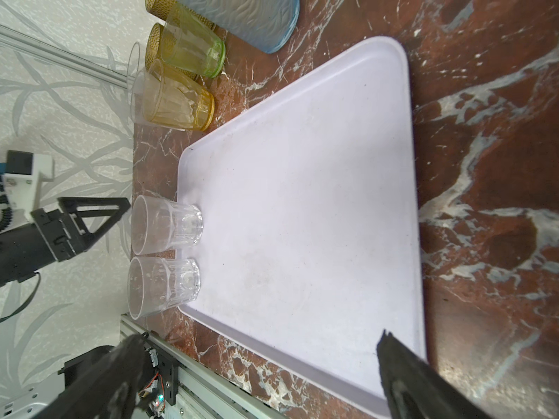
In the comparison between the surface at (455, 258) and the pale lavender tray at (312, 199), the closer to the camera is the surface at (455, 258).
Measured in 3D, the distance from the surface at (286, 139) to the surface at (115, 387) is 24.1 cm.
The surface at (208, 285) is more remote from the camera than the surface at (296, 232) by 10.7 cm.
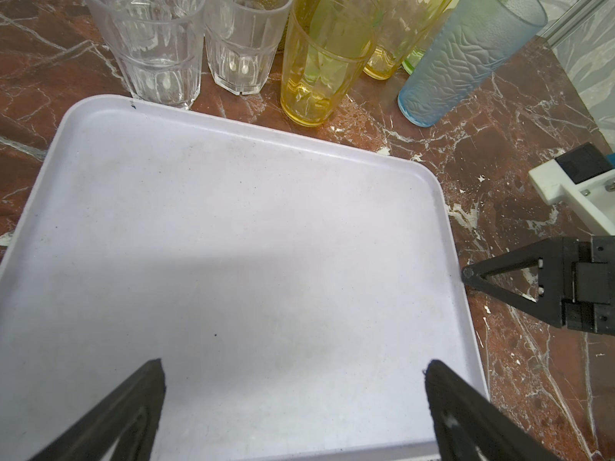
Measured in 3D, the distance from the pale lavender tray at (228, 239) to the surface at (584, 382) is 41.7 cm.
The surface at (590, 97) is more remote from the camera than the surface at (329, 285) by 37.6 cm.
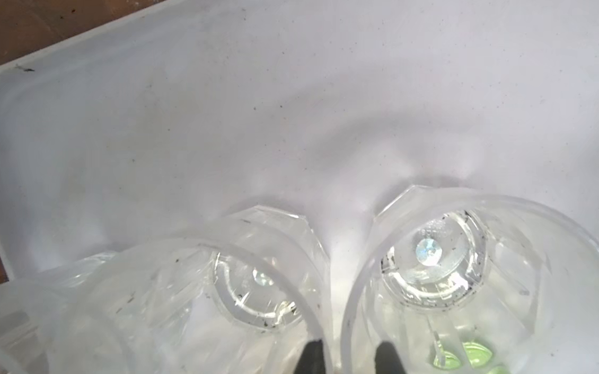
Measured in 3D, the distance from the tray at (508, 65) to the surface at (49, 242) is 26.0 cm.
The surface at (53, 254) is more remote from the camera than the tray at (508, 65) by 5.8 cm.
